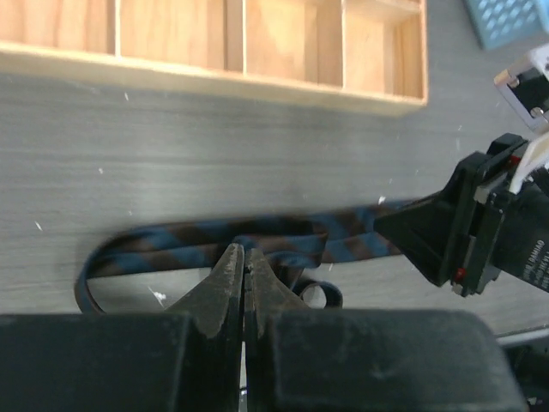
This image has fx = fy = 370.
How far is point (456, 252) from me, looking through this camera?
about 26.2 cm

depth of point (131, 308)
about 32.8 cm

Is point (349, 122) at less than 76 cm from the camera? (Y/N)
Y

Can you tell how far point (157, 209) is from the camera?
about 34.1 cm

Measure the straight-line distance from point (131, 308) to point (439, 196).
about 27.1 cm

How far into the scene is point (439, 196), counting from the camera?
about 26.0 cm

